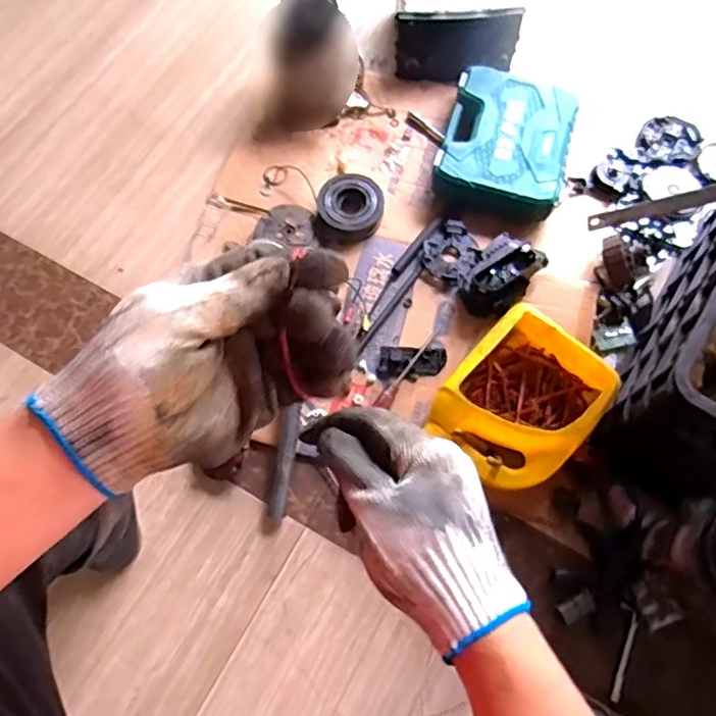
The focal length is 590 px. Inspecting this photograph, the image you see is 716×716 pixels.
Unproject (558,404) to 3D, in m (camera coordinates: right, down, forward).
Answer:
(0.277, 0.064, 0.822)

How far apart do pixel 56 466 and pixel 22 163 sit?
974 millimetres

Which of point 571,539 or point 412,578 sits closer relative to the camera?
point 412,578

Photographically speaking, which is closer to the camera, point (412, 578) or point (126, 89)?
point (412, 578)

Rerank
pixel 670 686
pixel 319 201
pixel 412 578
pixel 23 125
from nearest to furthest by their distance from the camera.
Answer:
pixel 412 578 < pixel 670 686 < pixel 319 201 < pixel 23 125

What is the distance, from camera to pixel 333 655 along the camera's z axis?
0.76 metres

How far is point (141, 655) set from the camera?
2.491 ft

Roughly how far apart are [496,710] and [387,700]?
21.49 inches

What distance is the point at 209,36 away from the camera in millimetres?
1149

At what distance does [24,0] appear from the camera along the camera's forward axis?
1213 millimetres

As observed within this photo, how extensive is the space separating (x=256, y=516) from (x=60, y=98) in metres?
0.86

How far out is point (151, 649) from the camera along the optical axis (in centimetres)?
76.2

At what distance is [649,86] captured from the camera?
1080 millimetres

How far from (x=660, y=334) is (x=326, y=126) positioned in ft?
2.12

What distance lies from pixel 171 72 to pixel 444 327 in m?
0.73

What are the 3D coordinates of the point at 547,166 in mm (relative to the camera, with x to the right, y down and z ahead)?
(295, -299, 928)

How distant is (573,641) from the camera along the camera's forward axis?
2.482 feet

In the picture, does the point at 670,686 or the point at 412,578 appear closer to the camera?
the point at 412,578

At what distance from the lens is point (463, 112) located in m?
1.00

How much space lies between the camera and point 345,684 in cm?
75.4

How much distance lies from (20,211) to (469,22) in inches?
32.41

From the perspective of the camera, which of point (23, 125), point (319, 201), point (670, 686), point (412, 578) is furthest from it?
point (23, 125)

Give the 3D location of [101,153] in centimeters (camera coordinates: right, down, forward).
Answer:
(-45.1, -35.9, 104.5)
